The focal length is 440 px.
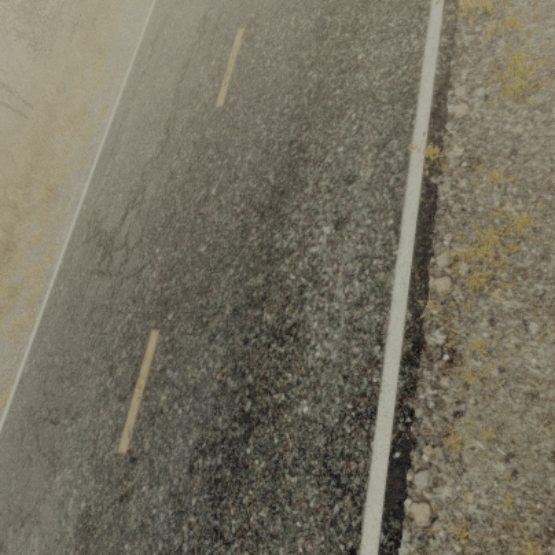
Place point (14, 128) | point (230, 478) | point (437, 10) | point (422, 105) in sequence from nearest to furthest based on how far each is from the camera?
point (230, 478) < point (422, 105) < point (437, 10) < point (14, 128)

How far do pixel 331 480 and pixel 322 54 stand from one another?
6.13 meters

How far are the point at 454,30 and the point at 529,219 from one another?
10.1 ft

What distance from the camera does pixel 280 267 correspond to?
5822mm

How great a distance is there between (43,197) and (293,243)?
24.5 feet

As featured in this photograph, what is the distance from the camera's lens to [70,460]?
6546 millimetres

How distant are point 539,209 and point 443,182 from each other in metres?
1.10

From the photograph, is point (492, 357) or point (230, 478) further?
point (230, 478)

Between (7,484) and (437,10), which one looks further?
(7,484)

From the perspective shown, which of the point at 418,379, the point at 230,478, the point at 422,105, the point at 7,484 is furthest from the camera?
the point at 7,484

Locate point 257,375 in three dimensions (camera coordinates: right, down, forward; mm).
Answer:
(-241, 1220, 5359)

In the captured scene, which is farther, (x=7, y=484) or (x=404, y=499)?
(x=7, y=484)

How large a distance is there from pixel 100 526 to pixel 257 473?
254 cm

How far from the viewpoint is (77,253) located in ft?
29.0

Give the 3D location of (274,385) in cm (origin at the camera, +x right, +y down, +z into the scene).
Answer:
(-4, 130, 519)

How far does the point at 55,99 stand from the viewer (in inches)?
492

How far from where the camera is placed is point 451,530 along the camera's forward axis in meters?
3.86

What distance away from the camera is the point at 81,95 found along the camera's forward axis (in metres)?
12.2

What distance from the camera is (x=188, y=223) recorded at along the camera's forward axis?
23.5 ft

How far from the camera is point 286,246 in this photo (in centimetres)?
591

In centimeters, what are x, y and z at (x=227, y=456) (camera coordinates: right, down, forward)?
(-59, 214, 513)

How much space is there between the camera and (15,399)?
8.15 metres

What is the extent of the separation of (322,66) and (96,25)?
9.17 meters
